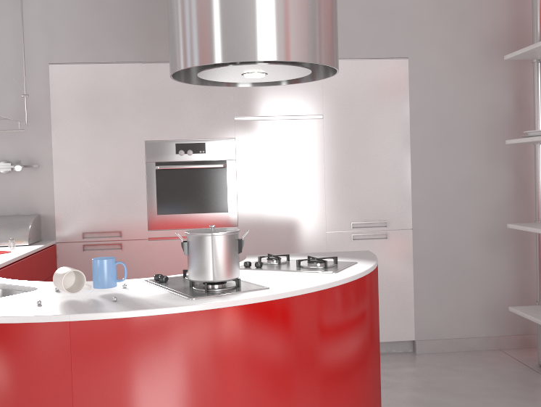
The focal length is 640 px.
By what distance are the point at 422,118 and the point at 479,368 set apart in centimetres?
168

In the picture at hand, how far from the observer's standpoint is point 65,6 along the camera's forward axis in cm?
415

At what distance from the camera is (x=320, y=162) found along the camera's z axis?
436 cm

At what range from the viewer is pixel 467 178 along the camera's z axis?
14.6 feet

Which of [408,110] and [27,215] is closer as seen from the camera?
[27,215]

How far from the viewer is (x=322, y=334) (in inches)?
89.2

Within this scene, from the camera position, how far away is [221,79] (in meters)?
2.56

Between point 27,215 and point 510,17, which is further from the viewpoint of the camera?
point 510,17

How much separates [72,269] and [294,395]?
2.79 feet

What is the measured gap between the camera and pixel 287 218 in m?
4.35

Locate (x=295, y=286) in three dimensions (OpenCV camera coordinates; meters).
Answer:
(0.09, 0.29, 2.23)

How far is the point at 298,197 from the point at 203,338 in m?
2.44

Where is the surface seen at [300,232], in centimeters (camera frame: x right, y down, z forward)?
(20, 20, 436)

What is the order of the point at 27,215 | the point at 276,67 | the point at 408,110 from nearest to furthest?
the point at 276,67 < the point at 27,215 < the point at 408,110

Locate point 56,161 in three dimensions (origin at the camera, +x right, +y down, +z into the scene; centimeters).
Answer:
(-140, -28, 419)

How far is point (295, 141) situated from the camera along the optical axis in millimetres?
4332

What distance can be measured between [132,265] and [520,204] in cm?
270

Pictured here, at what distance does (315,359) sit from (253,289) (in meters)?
0.34

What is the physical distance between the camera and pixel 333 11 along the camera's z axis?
7.63 ft

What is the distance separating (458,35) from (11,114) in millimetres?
3036

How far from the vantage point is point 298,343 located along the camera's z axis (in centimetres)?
218

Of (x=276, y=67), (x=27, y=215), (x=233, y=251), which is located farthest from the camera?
(x=27, y=215)

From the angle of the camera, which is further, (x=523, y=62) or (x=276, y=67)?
(x=523, y=62)
